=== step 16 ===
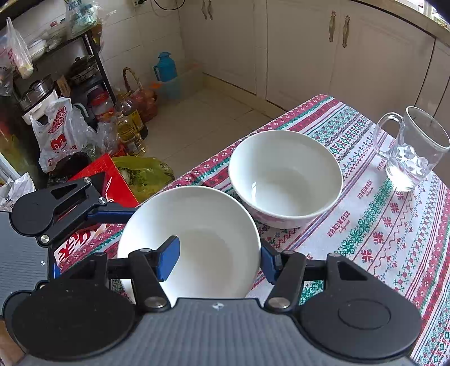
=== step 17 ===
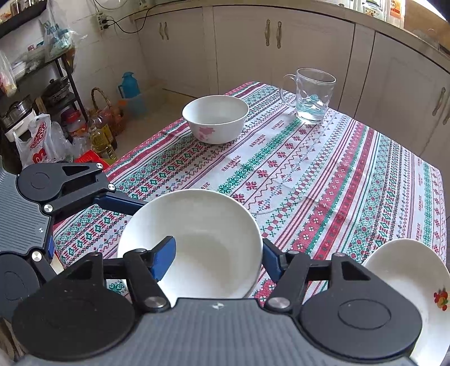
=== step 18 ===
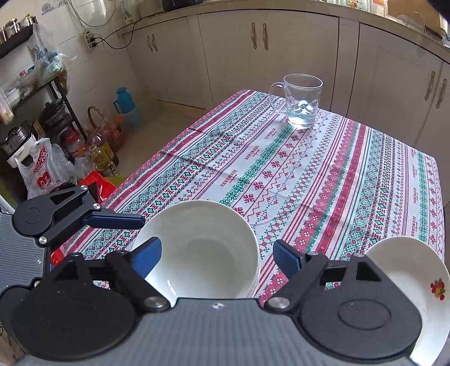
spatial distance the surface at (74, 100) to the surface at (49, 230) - 163.2 cm
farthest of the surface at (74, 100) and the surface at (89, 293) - the surface at (74, 100)
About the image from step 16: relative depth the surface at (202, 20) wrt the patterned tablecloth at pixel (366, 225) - 84.0 cm
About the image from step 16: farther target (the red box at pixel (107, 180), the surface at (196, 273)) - the red box at pixel (107, 180)
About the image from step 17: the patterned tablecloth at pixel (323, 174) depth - 28.7 cm
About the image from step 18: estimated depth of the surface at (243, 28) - 78.8 cm
